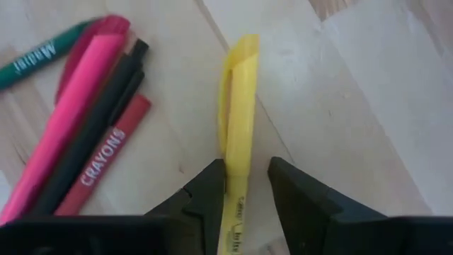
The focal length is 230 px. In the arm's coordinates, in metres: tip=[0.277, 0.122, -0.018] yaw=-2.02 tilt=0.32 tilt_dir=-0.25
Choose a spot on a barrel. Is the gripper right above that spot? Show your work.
Barrel: pixel (233, 180)
Going straight down, the gripper lands at: (249, 167)
Gap right in the picture ≈ -0.007 m
Gap up in the picture ≈ -0.004 m
Picture right, in the arm's axes = (cos(yaw), sin(yaw)) = (cos(-2.02), sin(-2.02)) = (-0.434, -0.901)
Picture up, in the arm's axes = (-sin(yaw), cos(yaw)) = (0.901, -0.434)
Move = gap right × picture right + gap up × picture up = -0.007 × (-0.434, -0.901) + (-0.004) × (0.901, -0.434) = (-0.001, 0.008) m
Goal = tip + move = (0.277, 0.122) + (-0.001, 0.008) = (0.276, 0.130) m
Length of the move = √((-0.001)² + 0.008²) = 0.008 m
Lined up (within 0.02 m)? 0.008 < 0.02, so yes
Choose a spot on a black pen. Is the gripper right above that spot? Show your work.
Black pen: pixel (106, 120)
Going straight down, the gripper lands at: (249, 167)
Gap right in the picture ≈ -0.069 m
Gap up in the picture ≈ 0.022 m
Picture right, in the arm's axes = (cos(yaw), sin(yaw)) = (cos(-2.02), sin(-2.02)) = (-0.434, -0.901)
Picture up, in the arm's axes = (-sin(yaw), cos(yaw)) = (0.901, -0.434)
Move = gap right × picture right + gap up × picture up = -0.069 × (-0.434, -0.901) + 0.022 × (0.901, -0.434) = (0.050, 0.053) m
Goal = tip + move = (0.277, 0.122) + (0.050, 0.053) = (0.327, 0.175) m
Length of the move = √(0.050² + 0.053²) = 0.073 m
Lined up (within 0.02 m)? 0.073 ≥ 0.02, so no
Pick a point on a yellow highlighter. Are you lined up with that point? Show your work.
Yellow highlighter: pixel (237, 106)
Going straight down, the gripper lands at: (249, 167)
Gap right in the picture ≈ -0.005 m
Gap up in the picture ≈ 0.029 m
Picture right, in the arm's axes = (cos(yaw), sin(yaw)) = (cos(-2.02), sin(-2.02)) = (-0.434, -0.901)
Picture up, in the arm's axes = (-sin(yaw), cos(yaw)) = (0.901, -0.434)
Move = gap right × picture right + gap up × picture up = -0.005 × (-0.434, -0.901) + 0.029 × (0.901, -0.434) = (0.028, -0.008) m
Goal = tip + move = (0.277, 0.122) + (0.028, -0.008) = (0.305, 0.114) m
Length of the move = √(0.028² + (-0.008)²) = 0.029 m
Lined up (within 0.02 m)? 0.029 ≥ 0.02, so no
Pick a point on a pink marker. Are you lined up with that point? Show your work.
Pink marker: pixel (67, 124)
Going straight down, the gripper lands at: (249, 167)
Gap right in the picture ≈ -0.086 m
Gap up in the picture ≈ 0.020 m
Picture right, in the arm's axes = (cos(yaw), sin(yaw)) = (cos(-2.02), sin(-2.02)) = (-0.434, -0.901)
Picture up, in the arm's axes = (-sin(yaw), cos(yaw)) = (0.901, -0.434)
Move = gap right × picture right + gap up × picture up = -0.086 × (-0.434, -0.901) + 0.020 × (0.901, -0.434) = (0.055, 0.069) m
Goal = tip + move = (0.277, 0.122) + (0.055, 0.069) = (0.332, 0.191) m
Length of the move = √(0.055² + 0.069²) = 0.088 m
Lined up (within 0.02 m)? 0.088 ≥ 0.02, so no
